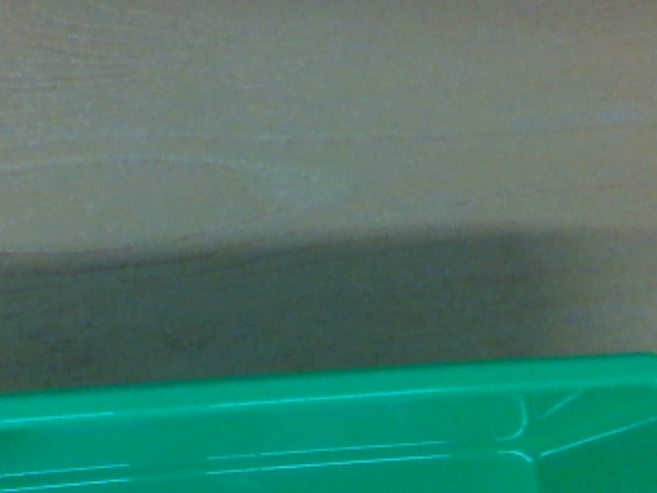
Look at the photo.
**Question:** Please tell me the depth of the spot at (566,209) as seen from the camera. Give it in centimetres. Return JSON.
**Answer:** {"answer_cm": 56.9}

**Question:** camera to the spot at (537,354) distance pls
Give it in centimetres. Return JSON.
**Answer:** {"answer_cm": 55.4}

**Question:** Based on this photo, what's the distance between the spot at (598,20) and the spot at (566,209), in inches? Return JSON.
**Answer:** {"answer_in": 3.8}

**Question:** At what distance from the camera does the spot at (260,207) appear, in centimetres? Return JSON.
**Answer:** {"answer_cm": 55.1}

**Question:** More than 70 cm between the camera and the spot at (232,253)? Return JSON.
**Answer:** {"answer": false}

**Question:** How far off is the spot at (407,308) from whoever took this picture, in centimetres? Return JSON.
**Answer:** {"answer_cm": 55.1}

